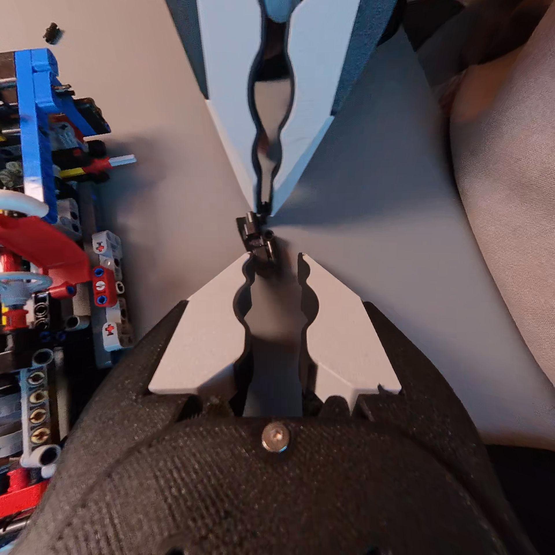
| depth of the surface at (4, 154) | 0.14 meters |
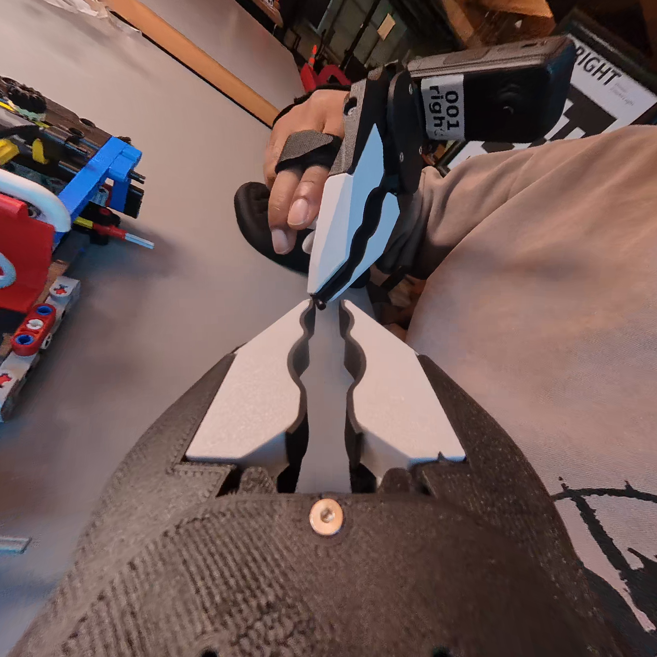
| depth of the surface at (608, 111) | 0.48 meters |
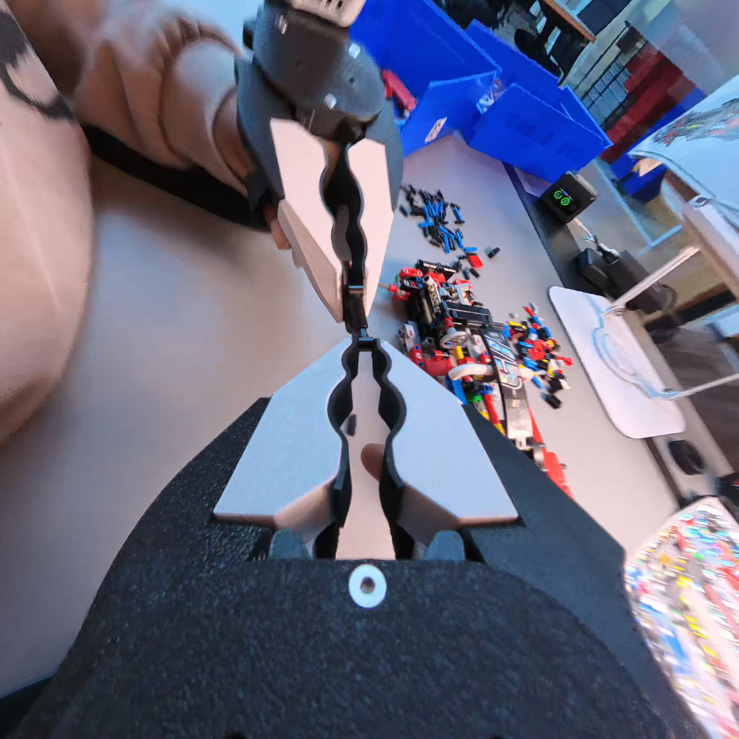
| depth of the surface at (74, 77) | 0.22 meters |
